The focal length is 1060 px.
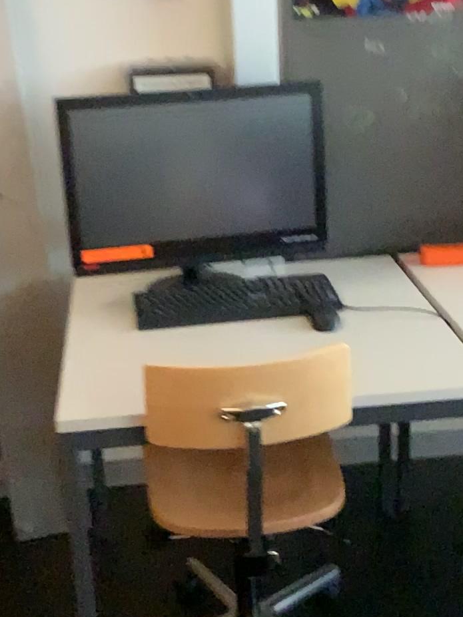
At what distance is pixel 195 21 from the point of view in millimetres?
2727

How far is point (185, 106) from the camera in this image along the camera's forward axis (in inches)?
91.1

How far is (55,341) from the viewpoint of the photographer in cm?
269

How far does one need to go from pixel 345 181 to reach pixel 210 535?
976 mm

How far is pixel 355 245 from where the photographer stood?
267 centimetres

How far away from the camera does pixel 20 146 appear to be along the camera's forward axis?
264 cm

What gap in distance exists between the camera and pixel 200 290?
2470 millimetres

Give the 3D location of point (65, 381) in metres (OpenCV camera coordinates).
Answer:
(-0.32, 0.14, 2.04)

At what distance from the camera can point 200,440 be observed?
1.88m

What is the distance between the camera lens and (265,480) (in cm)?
209

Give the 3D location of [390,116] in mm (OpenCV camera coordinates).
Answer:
(390, -473, 2590)

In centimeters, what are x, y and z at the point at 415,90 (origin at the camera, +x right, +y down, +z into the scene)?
(45, -53, 258)

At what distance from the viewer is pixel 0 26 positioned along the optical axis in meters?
2.58
